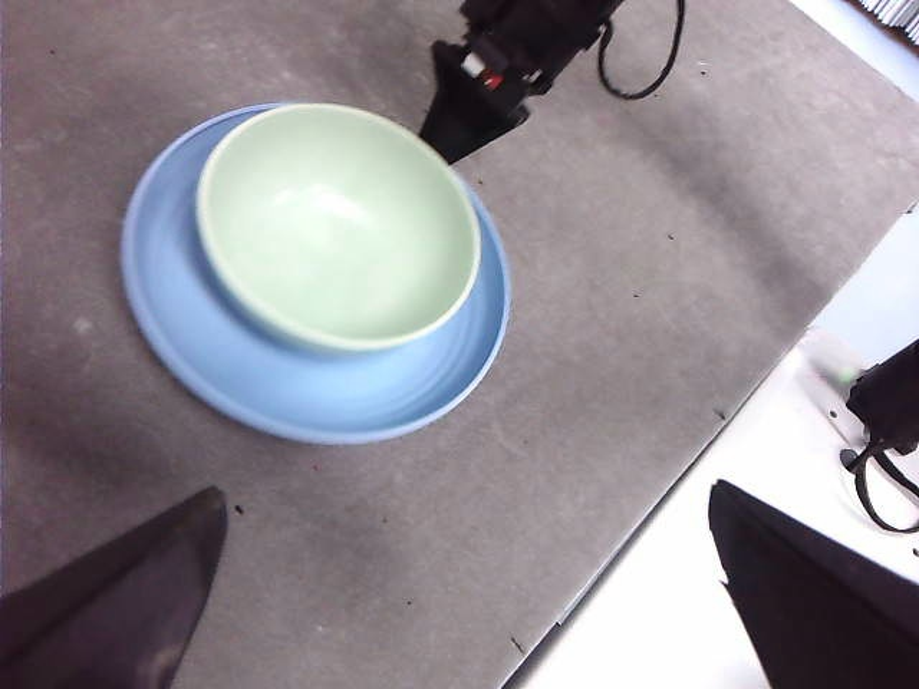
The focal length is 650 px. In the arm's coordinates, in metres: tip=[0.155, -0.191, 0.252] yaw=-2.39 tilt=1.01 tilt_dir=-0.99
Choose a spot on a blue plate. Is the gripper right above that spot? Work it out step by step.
Blue plate: at (203, 361)
Going straight down, the gripper lands: below the image
Gap right in the image ≈ -0.091 m
Gap up in the image ≈ 0.137 m
Image right, in the arm's axes = (cos(yaw), sin(yaw)) = (cos(-2.39), sin(-2.39)) = (-0.731, -0.683)
Image up, in the arm's axes = (-sin(yaw), cos(yaw)) = (0.683, -0.731)
Move = gap right · image right + gap up · image up = -0.091 · (-0.731, -0.683) + 0.137 · (0.683, -0.731) = (0.160, -0.038) m
New position = tip + move = (0.155, -0.191) + (0.160, -0.038) = (0.315, -0.229) m
Distance to move = √(0.160² + (-0.038)²) = 0.164 m
Lined up (within 0.02 m)? 0.164 ≥ 0.02, so no
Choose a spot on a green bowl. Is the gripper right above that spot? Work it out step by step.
Green bowl: at (333, 221)
Going straight down, the gripper lands: below the image
Gap right in the image ≈ -0.039 m
Gap up in the image ≈ 0.239 m
Image right, in the arm's axes = (cos(yaw), sin(yaw)) = (cos(-2.39), sin(-2.39)) = (-0.731, -0.683)
Image up, in the arm's axes = (-sin(yaw), cos(yaw)) = (0.683, -0.731)
Move = gap right · image right + gap up · image up = -0.039 · (-0.731, -0.683) + 0.239 · (0.683, -0.731) = (0.192, -0.148) m
New position = tip + move = (0.155, -0.191) + (0.192, -0.148) = (0.347, -0.339) m
Distance to move = √(0.192² + (-0.148)²) = 0.242 m
Lined up (within 0.02 m)? 0.242 ≥ 0.02, so no
